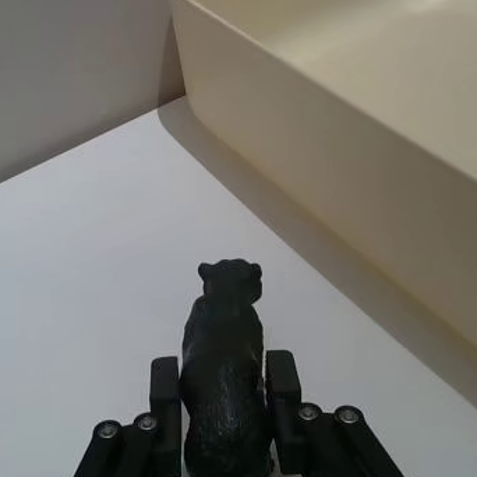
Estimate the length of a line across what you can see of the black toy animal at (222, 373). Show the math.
Real span ≈ 2.4 cm
Edges: (181, 376), (261, 372)
Span in pixels = √((261 − 181)² + (376 − 372)²) = 80 px
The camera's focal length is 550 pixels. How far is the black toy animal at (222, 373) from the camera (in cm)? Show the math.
Distance = focal length × real span / span in pixels = 550 × 2.4 / 80 = 16.5 cm
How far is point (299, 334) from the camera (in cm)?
23.1
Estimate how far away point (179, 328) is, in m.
0.238
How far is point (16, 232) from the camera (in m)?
0.274
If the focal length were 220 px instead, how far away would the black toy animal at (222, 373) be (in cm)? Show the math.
Distance = focal length × real span / span in pixels = 220 × 2.4 / 80 = 6.6 cm
